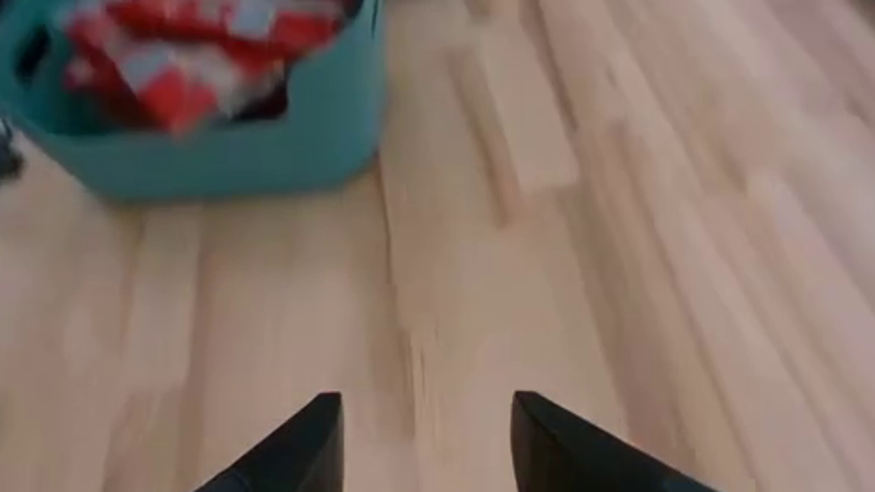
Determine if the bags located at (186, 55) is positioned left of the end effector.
Yes.

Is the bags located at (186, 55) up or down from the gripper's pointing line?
Up.

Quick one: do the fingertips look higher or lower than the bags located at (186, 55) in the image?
Lower.

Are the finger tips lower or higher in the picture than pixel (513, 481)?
Higher.

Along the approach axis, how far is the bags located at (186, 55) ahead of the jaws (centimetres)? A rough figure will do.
34 centimetres.

